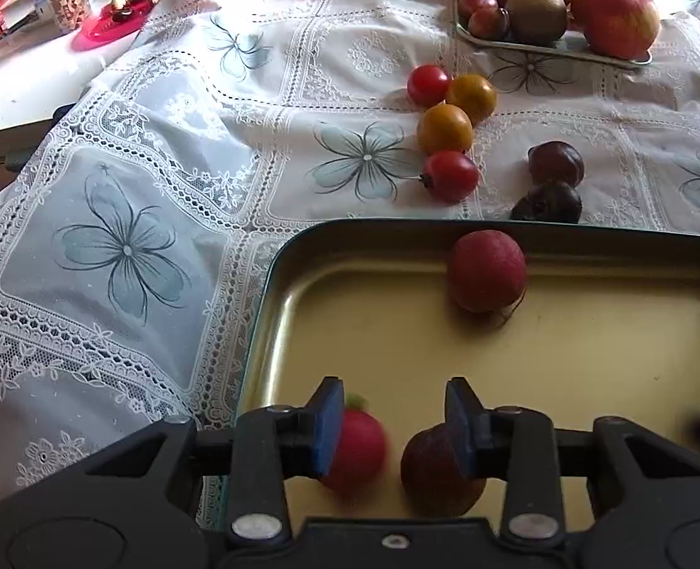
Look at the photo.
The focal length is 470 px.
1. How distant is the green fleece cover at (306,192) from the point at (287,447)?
I can't spot any green fleece cover.
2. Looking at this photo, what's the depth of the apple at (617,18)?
11.7 inches
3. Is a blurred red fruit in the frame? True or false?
true
